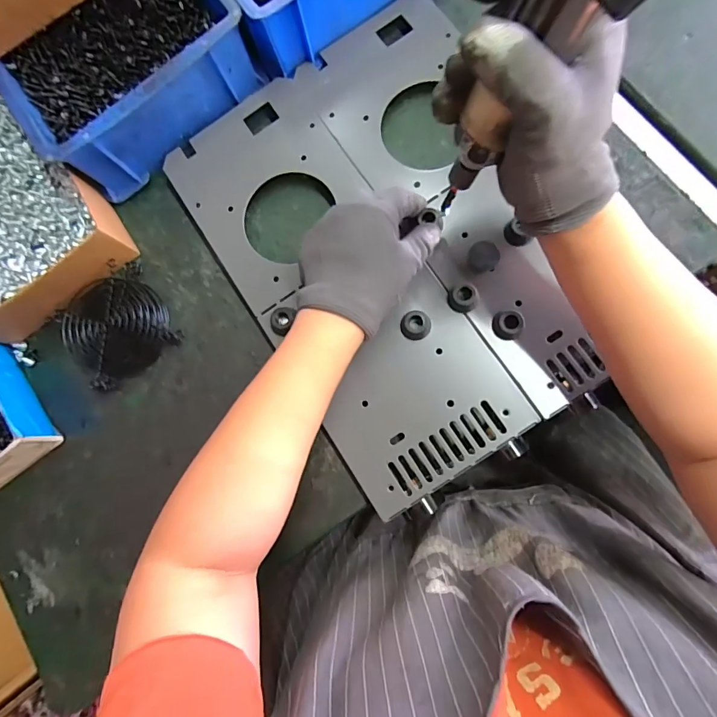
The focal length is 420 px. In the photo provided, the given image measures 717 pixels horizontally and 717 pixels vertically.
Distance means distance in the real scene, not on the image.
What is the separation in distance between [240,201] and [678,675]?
43.7 cm

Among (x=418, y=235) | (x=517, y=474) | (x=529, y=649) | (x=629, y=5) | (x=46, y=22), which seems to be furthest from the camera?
(x=517, y=474)

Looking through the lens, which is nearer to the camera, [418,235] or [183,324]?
[418,235]

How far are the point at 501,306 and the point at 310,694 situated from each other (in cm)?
29.4

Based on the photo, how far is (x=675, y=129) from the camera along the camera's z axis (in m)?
0.360

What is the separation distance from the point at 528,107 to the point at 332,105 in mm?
260

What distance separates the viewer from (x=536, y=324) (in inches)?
13.61

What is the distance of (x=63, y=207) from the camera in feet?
1.285

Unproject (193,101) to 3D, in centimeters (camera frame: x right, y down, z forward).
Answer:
(-15.1, -23.5, 38.8)

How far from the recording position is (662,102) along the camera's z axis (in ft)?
1.208

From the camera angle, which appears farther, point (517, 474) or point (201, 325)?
point (517, 474)

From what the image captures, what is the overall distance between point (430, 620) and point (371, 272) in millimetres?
224

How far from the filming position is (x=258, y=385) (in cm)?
29.6

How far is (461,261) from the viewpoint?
1.176 feet

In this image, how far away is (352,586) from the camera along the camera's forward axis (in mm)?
341

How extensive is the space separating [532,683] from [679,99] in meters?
0.457

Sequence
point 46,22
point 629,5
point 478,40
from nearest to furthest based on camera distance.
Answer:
point 629,5 → point 478,40 → point 46,22

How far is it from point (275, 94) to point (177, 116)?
93mm

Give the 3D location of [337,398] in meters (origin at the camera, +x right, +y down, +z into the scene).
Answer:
(-0.018, 0.033, 0.359)

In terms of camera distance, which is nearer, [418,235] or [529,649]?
[529,649]

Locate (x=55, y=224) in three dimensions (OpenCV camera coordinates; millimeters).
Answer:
(-280, -124, 392)

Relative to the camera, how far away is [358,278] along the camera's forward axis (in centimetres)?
29.1

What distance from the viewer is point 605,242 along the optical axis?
233 millimetres
